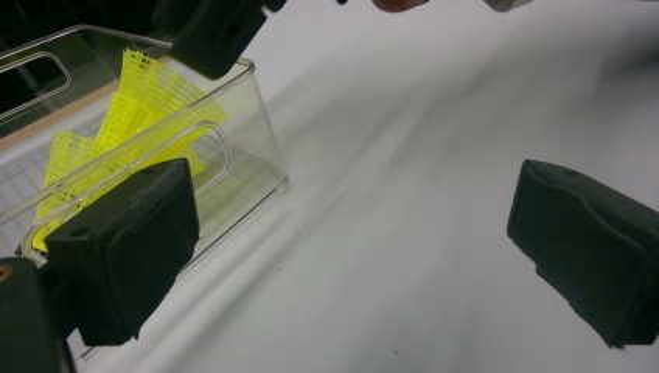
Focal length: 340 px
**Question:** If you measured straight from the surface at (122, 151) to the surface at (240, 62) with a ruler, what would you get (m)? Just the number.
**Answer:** 0.075

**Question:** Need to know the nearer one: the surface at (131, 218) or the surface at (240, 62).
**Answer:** surface at (131, 218)

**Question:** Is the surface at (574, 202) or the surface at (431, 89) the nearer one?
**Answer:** surface at (574, 202)

